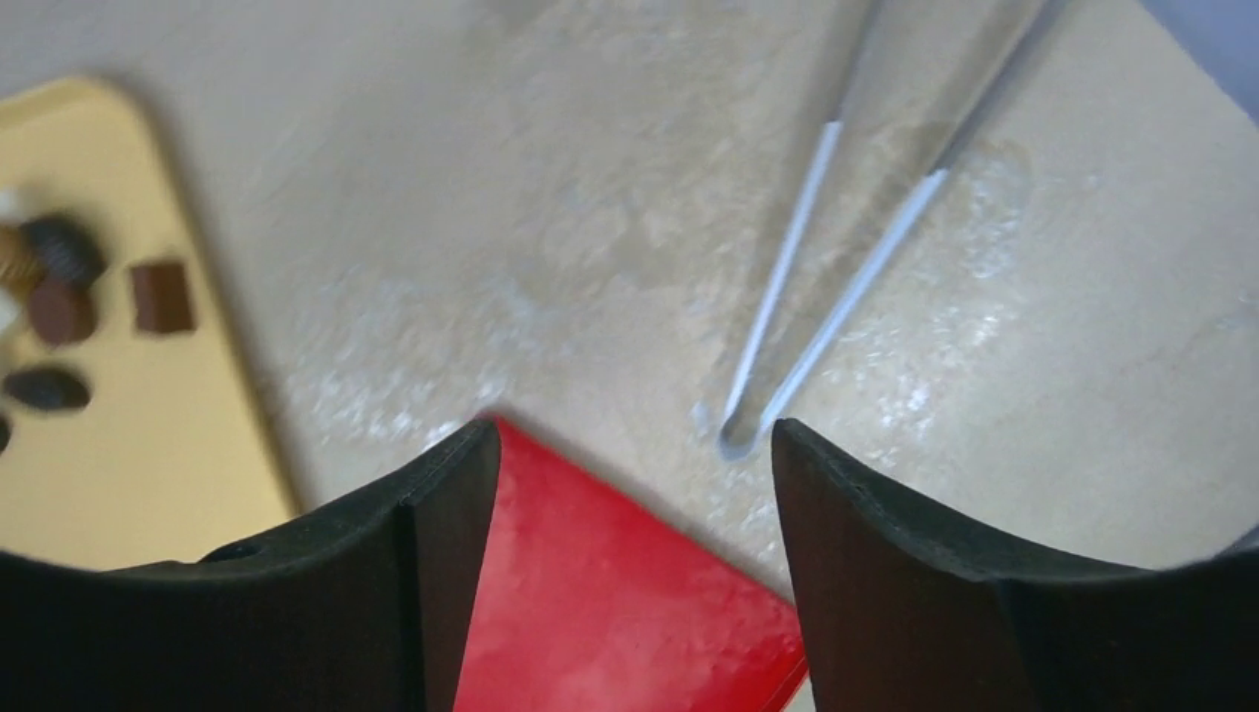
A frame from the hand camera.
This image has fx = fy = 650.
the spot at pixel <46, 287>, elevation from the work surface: 2 centimetres.
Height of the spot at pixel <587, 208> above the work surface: 0 centimetres.
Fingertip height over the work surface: 15 centimetres.
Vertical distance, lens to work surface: 29 centimetres.
